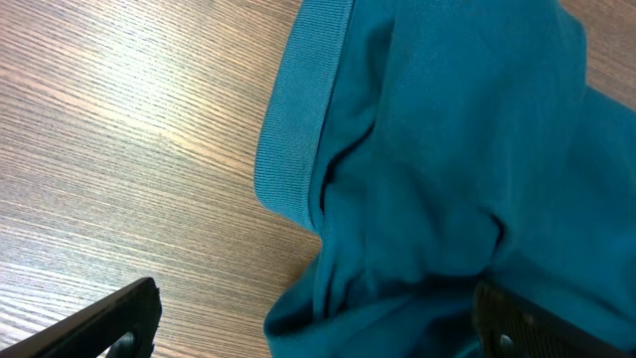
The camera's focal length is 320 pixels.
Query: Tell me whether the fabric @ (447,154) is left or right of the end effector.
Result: right
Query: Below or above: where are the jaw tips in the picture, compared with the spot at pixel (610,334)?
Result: above
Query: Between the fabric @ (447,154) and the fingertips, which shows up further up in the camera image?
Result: the fabric @ (447,154)
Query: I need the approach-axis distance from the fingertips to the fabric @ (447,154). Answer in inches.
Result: 3.6
